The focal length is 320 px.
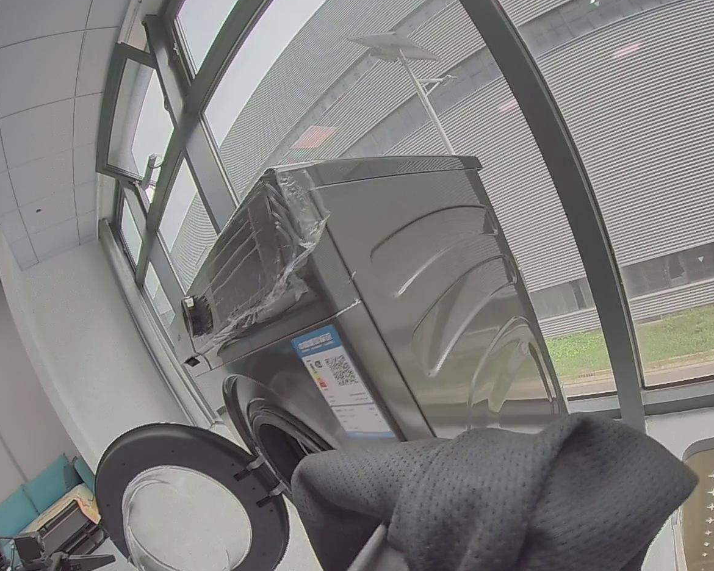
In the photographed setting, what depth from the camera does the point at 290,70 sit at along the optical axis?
3.958 ft

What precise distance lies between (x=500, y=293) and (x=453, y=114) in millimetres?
649

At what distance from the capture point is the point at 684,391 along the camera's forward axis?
56.9cm

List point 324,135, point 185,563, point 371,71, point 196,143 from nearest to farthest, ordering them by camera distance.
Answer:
point 185,563, point 371,71, point 324,135, point 196,143

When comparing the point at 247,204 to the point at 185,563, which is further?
the point at 185,563

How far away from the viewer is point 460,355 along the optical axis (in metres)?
0.32

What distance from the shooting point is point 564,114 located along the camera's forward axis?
25.61 inches

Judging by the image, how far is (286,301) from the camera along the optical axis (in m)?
0.27

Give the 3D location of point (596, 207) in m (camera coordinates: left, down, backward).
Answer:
(-0.566, -0.212, -0.628)

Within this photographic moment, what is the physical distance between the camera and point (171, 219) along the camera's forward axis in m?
2.49

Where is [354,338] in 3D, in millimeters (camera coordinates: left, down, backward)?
(2, 41, -243)

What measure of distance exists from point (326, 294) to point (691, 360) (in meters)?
1.04

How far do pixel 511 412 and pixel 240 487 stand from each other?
0.56m

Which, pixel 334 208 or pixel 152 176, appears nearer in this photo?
pixel 334 208

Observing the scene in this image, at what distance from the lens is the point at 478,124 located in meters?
0.79

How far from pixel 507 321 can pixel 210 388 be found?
0.56 m

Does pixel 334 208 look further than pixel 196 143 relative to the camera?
No

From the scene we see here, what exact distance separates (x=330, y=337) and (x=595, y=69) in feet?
2.88

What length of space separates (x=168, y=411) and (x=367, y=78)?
4.11 m

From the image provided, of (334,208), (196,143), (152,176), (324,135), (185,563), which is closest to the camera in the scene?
(334,208)

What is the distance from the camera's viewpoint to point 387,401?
0.801ft

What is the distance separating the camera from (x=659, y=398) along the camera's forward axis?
2.025 feet

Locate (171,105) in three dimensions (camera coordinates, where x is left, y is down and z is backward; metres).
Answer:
(1.114, -1.058, -1.671)
